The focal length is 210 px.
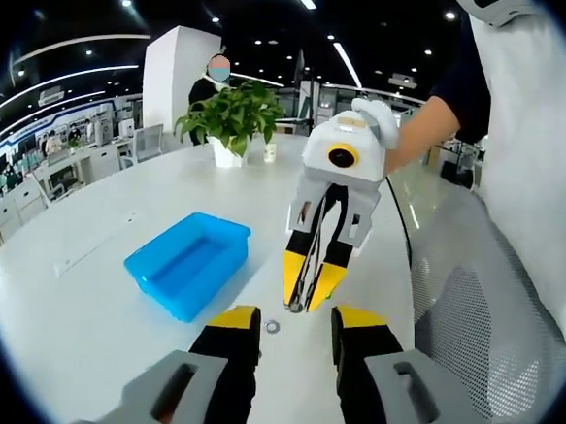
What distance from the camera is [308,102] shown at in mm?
1819

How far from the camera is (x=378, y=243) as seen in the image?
37.1 cm

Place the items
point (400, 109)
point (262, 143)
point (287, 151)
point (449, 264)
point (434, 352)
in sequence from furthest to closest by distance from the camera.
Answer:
point (400, 109)
point (262, 143)
point (287, 151)
point (449, 264)
point (434, 352)

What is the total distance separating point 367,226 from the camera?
17.8 centimetres

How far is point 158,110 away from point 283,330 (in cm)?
362.1

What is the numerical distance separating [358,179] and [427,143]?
0.586ft

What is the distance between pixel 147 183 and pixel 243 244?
0.548m

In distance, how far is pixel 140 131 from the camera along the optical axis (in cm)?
182.0

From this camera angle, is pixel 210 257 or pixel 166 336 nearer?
pixel 166 336

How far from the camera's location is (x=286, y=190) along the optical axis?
584 millimetres

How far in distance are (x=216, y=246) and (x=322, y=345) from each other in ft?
0.771

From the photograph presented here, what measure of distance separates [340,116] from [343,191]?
0.077 meters

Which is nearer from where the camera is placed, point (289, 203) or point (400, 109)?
point (289, 203)

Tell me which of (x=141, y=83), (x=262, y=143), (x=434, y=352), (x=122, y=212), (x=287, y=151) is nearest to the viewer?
(x=434, y=352)

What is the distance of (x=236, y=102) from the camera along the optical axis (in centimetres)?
61.2

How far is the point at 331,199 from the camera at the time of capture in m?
0.211

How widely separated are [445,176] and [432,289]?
16.764ft

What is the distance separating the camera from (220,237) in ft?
1.099

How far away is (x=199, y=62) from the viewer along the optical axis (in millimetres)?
2577

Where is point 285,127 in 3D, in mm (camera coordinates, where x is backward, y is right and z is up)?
(-2975, 34, 1299)

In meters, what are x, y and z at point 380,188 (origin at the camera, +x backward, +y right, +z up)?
(-0.649, 0.333, 0.082)

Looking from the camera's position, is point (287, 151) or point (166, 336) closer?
point (166, 336)

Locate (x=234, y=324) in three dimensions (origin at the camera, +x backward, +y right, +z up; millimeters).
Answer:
(-85, -24, -53)
